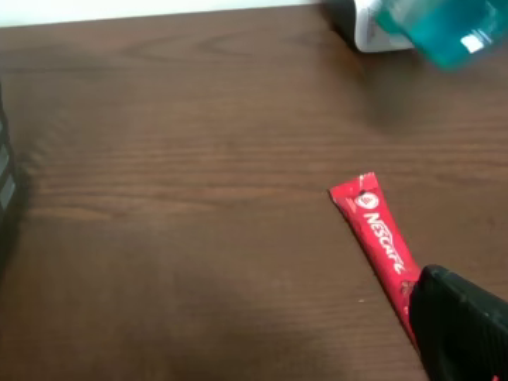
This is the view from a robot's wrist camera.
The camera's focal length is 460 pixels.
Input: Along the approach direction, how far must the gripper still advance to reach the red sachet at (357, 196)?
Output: I'd say 0.190m.
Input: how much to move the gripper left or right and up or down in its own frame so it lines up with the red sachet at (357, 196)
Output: Shift 0.116m to the right and 0.108m down.
